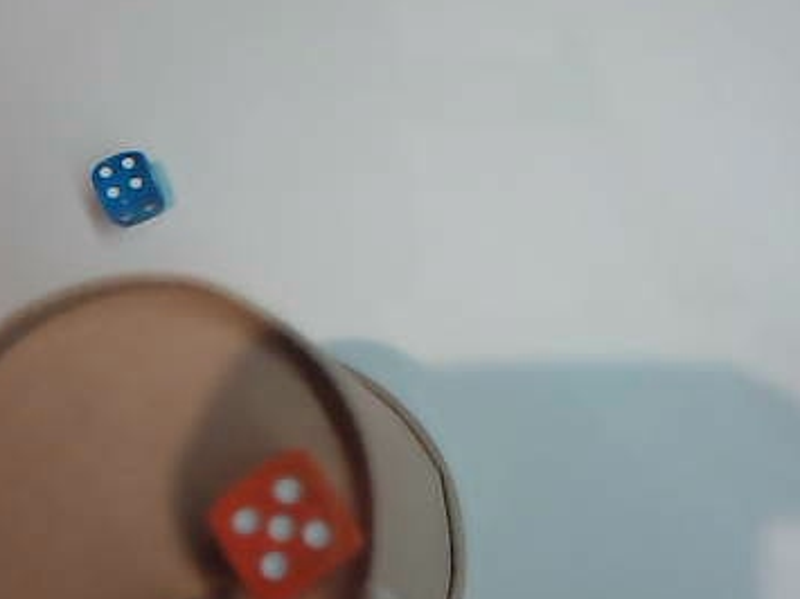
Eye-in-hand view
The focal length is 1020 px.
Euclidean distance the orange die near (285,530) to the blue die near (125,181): 12.1 centimetres
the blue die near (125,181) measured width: 1.2 centimetres
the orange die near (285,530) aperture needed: 1.2 centimetres
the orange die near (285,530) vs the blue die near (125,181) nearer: the orange die
